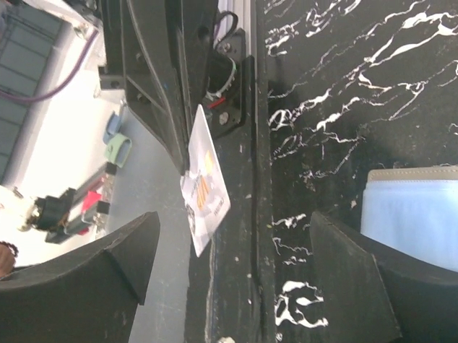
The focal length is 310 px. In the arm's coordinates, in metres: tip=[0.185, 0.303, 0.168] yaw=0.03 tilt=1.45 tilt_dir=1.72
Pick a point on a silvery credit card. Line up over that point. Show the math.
Silvery credit card: at (202, 182)
Going straight down, the gripper lands at: (234, 216)
Gap right in the image ≈ -0.013 m
Gap up in the image ≈ 0.021 m
Image right, in the arm's axes = (cos(yaw), sin(yaw)) = (cos(0.03), sin(0.03)) = (1.000, 0.030)
Image up, in the arm's axes = (-sin(yaw), cos(yaw)) = (-0.030, 1.000)
Move = gap right × image right + gap up × image up = -0.013 × (1.000, 0.030) + 0.021 × (-0.030, 1.000) = (-0.014, 0.021) m
New position = tip + move = (0.185, 0.303) + (-0.014, 0.021) = (0.171, 0.324) m
Distance to move = √((-0.014)² + 0.021²) = 0.025 m
Already lined up (within 0.02 m)? 0.025 ≥ 0.02, so no
